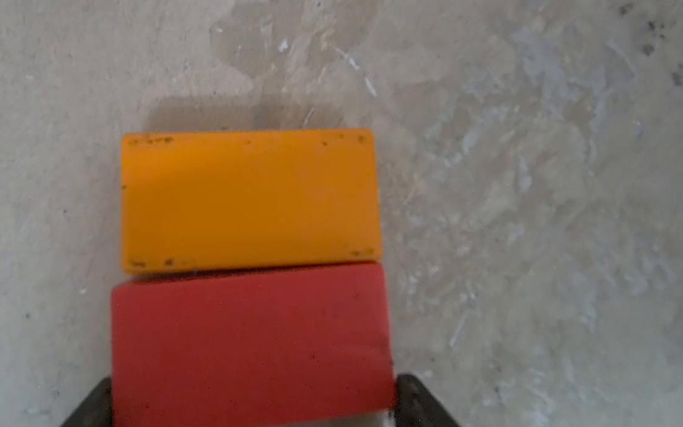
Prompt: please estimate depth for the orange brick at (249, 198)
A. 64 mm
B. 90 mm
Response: B.

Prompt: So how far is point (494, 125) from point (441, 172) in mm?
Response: 20 mm

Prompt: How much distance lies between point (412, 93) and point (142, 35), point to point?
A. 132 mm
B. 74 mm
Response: B.

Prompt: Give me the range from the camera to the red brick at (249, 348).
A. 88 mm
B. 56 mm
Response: A.

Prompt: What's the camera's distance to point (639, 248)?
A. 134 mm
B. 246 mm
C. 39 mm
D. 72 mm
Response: A.

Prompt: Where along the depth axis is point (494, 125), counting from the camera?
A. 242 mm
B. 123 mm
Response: B.

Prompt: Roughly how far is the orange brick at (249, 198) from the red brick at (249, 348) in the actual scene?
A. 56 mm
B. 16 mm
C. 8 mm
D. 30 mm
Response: D.

